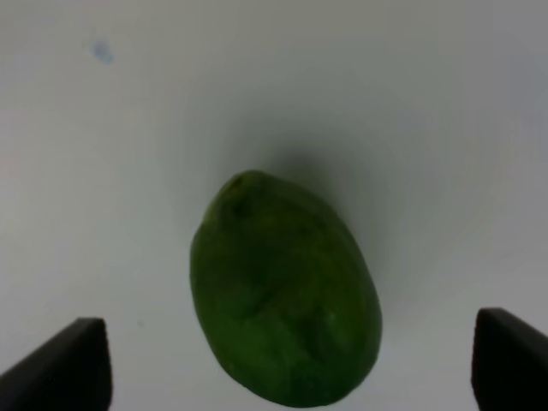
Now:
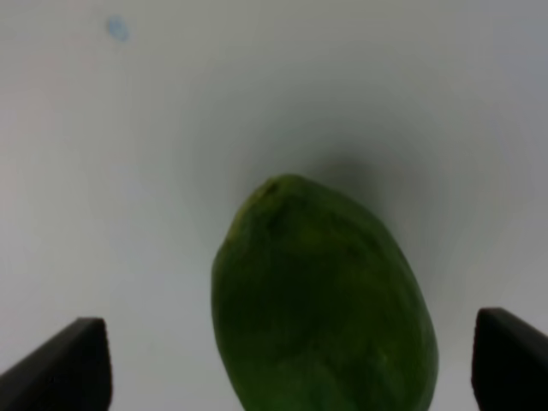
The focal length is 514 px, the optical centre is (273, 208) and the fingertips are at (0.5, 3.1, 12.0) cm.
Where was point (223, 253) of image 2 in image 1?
[198, 235]
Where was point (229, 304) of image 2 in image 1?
[202, 275]
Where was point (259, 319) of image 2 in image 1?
[227, 286]
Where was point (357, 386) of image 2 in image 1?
[309, 338]
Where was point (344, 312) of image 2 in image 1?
[296, 278]
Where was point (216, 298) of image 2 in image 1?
[193, 273]
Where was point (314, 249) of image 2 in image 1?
[271, 228]
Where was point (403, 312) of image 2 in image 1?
[346, 279]
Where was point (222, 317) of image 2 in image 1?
[197, 286]
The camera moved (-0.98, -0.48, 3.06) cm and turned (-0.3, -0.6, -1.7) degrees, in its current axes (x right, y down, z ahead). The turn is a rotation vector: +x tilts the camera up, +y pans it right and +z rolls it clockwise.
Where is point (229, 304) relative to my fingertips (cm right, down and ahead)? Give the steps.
Match in image 1: (202, 275)
Lens distortion: small
Corrected for the turn = (202, 275) rotated by (0.3, 0.6, 1.7) degrees = (206, 270)
Disparity in y = 270 - 304 = -34 px
Pixels from centre = 270 - 208 = 62 px
Depth = (focal length * move down - pixels from centre * move ahead) / disparity = (514 * (-0.48) - 62 * 3.06) / (-34) = (-246.72 - 189.72) / (-34) = -436.44 / (-34) = 12.8 cm
Right of the camera = (x - centre x) * depth / focal length = (229 - 273) * 12.8 / 514 = -1.1 cm
Down from the camera = (y - centre y) * depth / focal length = (304 - 208) * 12.8 / 514 = 2.4 cm
From the fingertips = (right, down, depth) - fingertips = (-1.1, 2.4, 12.8) - (0.5, 3.1, 12.0) = (-1.6, -0.7, 0.8) cm
Between the fingers? maybe
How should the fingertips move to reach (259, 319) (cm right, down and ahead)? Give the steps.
Match in image 1: (227, 286)
Lens distortion: small
Corrected for the turn = (227, 286) rotated by (0.3, 0.6, 1.7) degrees = (230, 282)
Disparity in y = 282 - 319 = -37 px
Pixels from centre = 282 - 208 = 74 px
Depth = (focal length * move down - pixels from centre * move ahead) / disparity = (514 * (-0.48) - 74 * 3.06) / (-37) = (-246.72 - 226.44) / (-37) = -473.16 / (-37) = 12.8 cm
Right of the camera = (x - centre x) * depth / focal length = (259 - 273) * 12.8 / 514 = -0.3 cm
Down from the camera = (y - centre y) * depth / focal length = (319 - 208) * 12.8 / 514 = 2.8 cm
From the fingertips = (right, down, depth) - fingertips = (-0.3, 2.8, 12.8) - (0.5, 3.1, 12.0) = (-0.8, -0.3, 0.8) cm
Between the fingers? maybe
